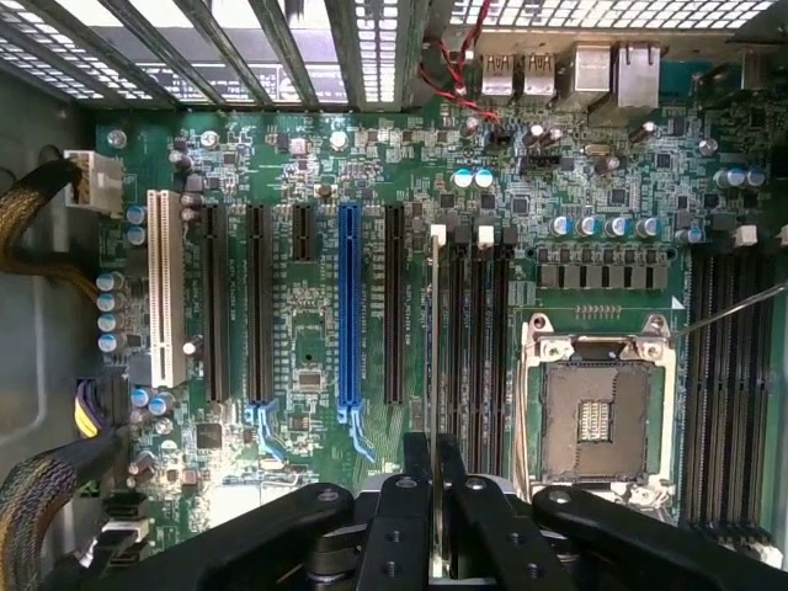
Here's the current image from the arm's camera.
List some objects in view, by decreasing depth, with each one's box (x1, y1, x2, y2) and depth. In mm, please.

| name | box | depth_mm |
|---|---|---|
| black memory slot | [742, 256, 776, 527] | 225 |
| black memory slot | [681, 249, 713, 525] | 221 |
| black memory slot | [467, 246, 489, 473] | 218 |
| black expansion slot | [446, 227, 470, 438] | 215 |
| black memory slot | [384, 203, 406, 404] | 215 |
| blue expansion slot | [337, 203, 373, 462] | 214 |
| black memory slot | [490, 245, 512, 475] | 213 |
| black expansion slot | [292, 203, 316, 261] | 213 |
| black memory slot | [246, 206, 273, 403] | 212 |
| black expansion slot | [202, 204, 229, 403] | 212 |
| green motherboard | [96, 96, 788, 549] | 208 |
| white expansion slot | [148, 190, 186, 388] | 207 |
| red wire | [420, 0, 500, 124] | 203 |

